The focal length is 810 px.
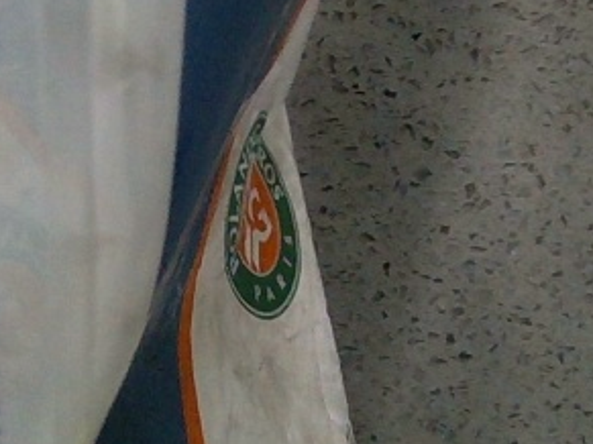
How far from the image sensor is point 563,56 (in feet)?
0.524

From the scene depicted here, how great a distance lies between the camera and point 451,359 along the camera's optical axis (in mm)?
178

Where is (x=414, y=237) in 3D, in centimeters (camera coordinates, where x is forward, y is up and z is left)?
(16.6, -0.3, -2.4)

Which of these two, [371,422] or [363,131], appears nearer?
[363,131]

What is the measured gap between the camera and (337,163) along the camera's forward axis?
0.158m

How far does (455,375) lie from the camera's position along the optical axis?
17.9 centimetres

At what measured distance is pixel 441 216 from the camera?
16.6cm

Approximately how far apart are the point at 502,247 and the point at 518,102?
0.100 feet

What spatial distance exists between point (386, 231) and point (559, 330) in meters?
0.047

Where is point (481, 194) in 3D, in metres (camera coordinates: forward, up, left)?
(0.166, 0.006, -0.037)

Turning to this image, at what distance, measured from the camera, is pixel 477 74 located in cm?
15.7

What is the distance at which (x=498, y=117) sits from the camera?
161 millimetres

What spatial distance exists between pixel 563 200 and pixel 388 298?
0.042m

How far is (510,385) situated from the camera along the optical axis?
0.600 ft

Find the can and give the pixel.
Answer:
[17,123]
